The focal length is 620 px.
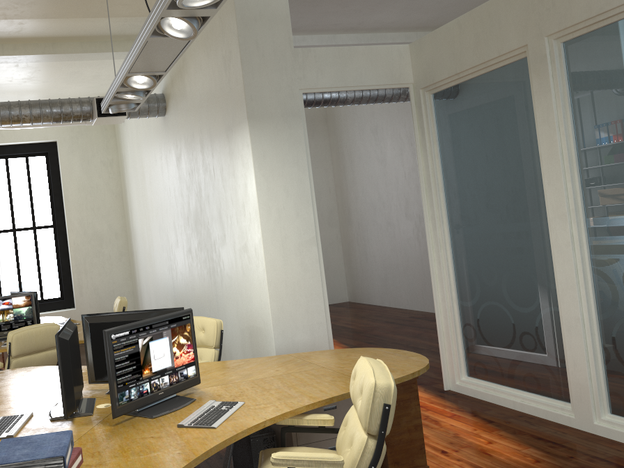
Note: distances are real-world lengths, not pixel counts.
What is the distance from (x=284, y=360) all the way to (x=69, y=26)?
4.80 metres

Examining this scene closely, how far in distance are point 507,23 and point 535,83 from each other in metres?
0.57

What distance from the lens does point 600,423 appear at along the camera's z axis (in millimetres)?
5068

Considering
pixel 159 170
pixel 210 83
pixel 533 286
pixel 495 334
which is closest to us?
pixel 533 286

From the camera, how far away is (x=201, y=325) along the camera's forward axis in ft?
18.4

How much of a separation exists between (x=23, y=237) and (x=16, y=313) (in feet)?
38.6

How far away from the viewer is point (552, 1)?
16.2 ft

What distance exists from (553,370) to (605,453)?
0.85m

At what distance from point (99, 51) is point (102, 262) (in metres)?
5.10

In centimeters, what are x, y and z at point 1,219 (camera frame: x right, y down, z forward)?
(-937, -43, 1738)

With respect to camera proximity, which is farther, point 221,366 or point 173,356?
point 221,366

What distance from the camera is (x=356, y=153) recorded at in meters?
13.0

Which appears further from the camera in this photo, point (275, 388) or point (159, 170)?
point (159, 170)

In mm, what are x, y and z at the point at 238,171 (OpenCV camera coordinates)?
(-703, -603, 5968)

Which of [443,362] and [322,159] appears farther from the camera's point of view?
[322,159]

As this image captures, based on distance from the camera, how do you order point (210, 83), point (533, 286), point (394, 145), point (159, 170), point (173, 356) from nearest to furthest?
point (173, 356)
point (533, 286)
point (210, 83)
point (159, 170)
point (394, 145)

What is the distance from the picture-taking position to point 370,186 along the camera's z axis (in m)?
12.7

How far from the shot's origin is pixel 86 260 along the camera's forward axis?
11414 mm

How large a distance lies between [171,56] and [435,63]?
10.3ft

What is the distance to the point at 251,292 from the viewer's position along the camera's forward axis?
6005 mm

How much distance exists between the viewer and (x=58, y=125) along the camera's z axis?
33.8ft

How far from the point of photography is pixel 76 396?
11.7 feet

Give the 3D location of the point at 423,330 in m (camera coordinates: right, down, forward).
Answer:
(1.61, 1.43, 9.80)
